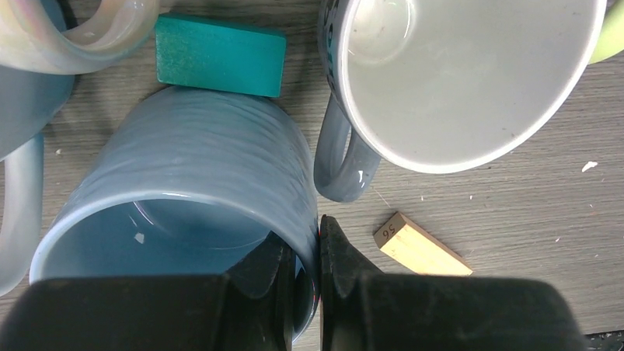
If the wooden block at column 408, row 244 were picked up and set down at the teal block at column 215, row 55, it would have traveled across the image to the left.
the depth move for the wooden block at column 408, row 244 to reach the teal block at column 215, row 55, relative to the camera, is closer
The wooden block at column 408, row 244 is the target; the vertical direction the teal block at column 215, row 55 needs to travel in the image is down.
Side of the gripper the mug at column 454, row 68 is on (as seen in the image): right
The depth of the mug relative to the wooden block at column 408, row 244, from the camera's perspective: closer.
